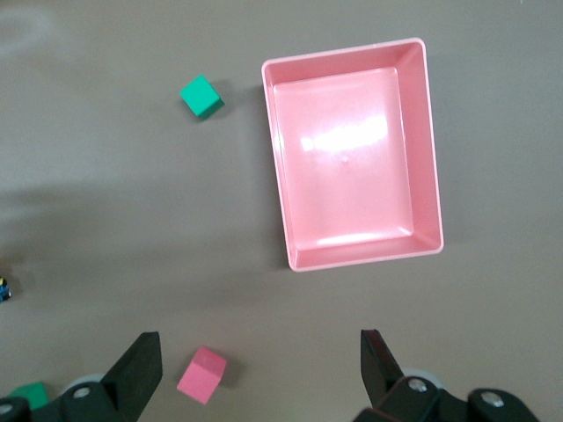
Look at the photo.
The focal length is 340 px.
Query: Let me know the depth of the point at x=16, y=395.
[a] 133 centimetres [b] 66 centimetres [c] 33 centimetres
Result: b
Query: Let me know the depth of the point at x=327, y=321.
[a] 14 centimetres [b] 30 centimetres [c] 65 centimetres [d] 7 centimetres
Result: c
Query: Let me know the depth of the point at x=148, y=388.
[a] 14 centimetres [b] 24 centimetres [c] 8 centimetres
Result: a
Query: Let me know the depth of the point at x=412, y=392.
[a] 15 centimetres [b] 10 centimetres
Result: b
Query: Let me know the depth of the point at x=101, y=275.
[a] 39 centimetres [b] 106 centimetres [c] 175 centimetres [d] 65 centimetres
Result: d
